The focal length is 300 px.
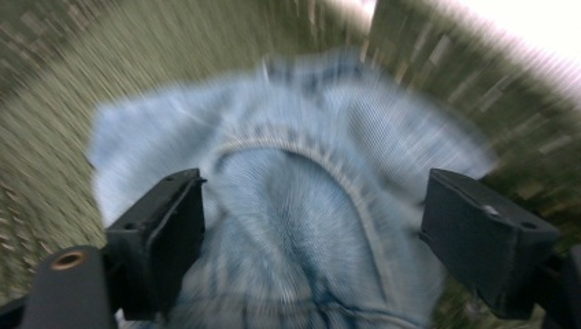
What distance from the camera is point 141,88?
24.3 centimetres

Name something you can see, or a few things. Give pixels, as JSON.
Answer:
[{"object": "denim garment", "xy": [295, 206]}]

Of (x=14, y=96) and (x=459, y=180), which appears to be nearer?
(x=459, y=180)

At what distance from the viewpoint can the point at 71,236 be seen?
0.731 feet

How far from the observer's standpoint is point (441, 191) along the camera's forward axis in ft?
0.284

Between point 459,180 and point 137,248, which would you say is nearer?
point 137,248

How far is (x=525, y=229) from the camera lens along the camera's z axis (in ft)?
0.204

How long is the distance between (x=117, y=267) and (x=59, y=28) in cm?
30.1

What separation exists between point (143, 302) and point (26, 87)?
292 millimetres

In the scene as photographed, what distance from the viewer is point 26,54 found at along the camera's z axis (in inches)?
10.32

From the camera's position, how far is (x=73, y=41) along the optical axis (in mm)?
262

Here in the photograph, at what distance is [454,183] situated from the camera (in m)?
0.084

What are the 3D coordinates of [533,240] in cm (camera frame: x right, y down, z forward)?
(5.2, 1.6, 6.2)

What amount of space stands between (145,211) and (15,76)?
295mm

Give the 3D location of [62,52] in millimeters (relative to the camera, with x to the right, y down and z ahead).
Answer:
(-202, -99, 261)

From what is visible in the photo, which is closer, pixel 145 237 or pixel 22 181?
pixel 145 237

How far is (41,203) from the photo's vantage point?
23.2 centimetres

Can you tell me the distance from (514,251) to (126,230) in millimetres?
83
